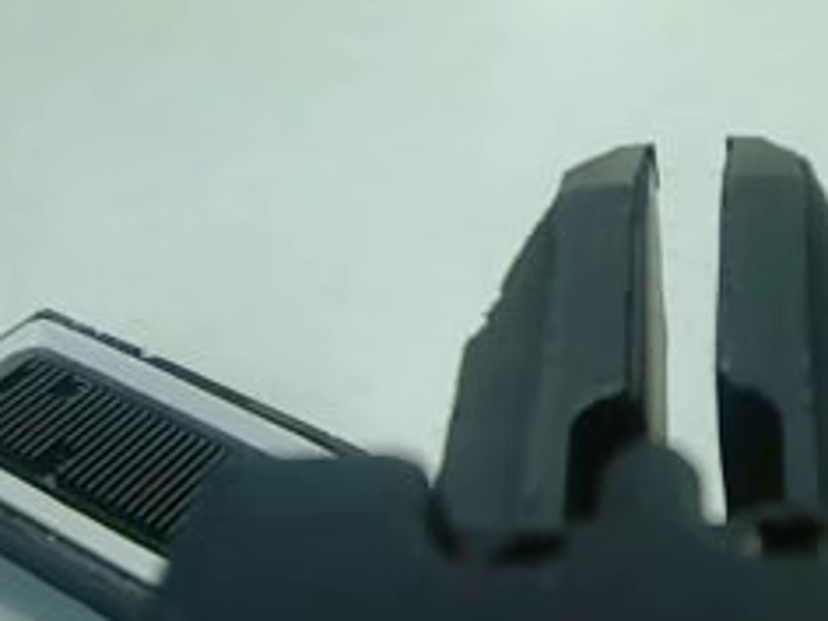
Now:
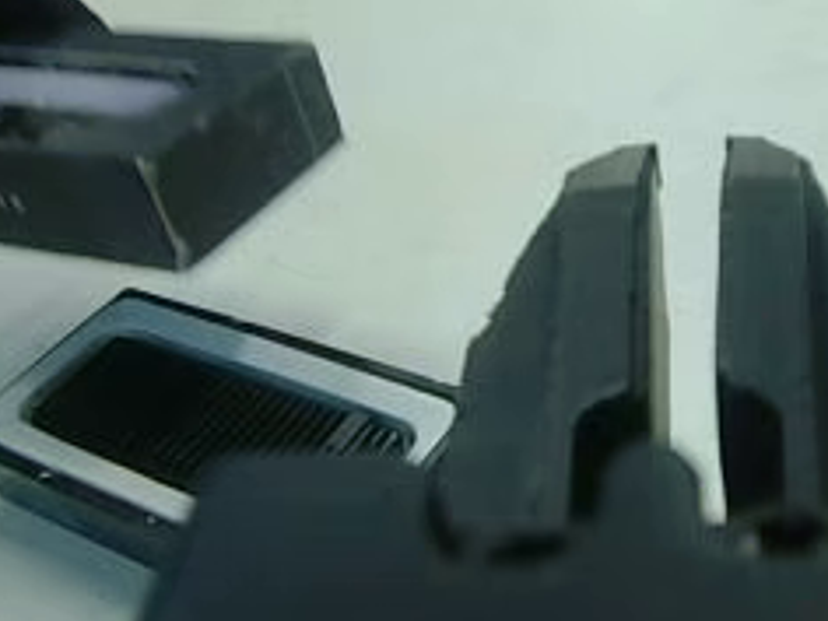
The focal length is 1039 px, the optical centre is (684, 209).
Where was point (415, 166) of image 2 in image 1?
[332, 215]
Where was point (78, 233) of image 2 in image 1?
moved
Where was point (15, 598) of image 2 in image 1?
out of view
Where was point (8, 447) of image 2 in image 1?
out of view
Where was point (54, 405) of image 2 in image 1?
out of view
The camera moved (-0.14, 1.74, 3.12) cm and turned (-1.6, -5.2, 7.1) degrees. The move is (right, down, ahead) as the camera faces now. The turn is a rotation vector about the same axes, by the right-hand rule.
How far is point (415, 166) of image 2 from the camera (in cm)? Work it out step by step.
Same point in image 1: (332, 215)
Lens distortion: small
Without the rotation = (332, 215) rotated by (1.6, 5.2, -7.1) degrees = (436, 223)
Shift in y = 223 − 166 = 57 px
Pixels from centre = 223 − 209 = 14 px
Depth = (focal length × move down − pixels from centre × move ahead) ÷ shift = (1039 × 1.74 − 14 × 3.12) ÷ 57 = (1807.86 − 43.68) ÷ 57 = 1764.18 ÷ 57 = 31.0 cm
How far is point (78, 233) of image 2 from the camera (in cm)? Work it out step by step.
Same point in image 1: it moved, so can't triangulate
Depth ≈ 21.7 cm
